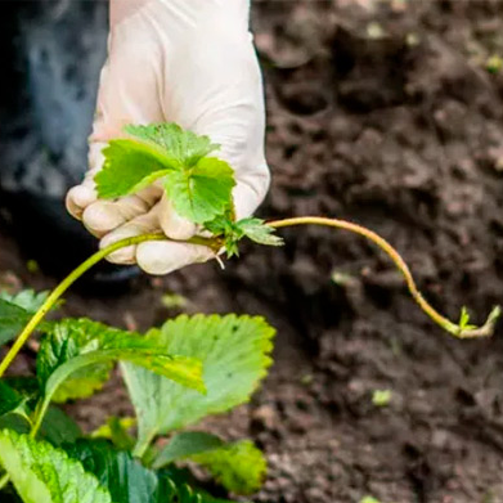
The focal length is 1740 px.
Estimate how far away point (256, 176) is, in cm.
96.6
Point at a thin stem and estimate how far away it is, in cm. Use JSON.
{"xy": [31, 331], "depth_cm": 81.8}
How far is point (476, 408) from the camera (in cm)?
112.0
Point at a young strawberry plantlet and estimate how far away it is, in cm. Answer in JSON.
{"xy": [215, 201], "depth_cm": 76.9}
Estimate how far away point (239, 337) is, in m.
0.964
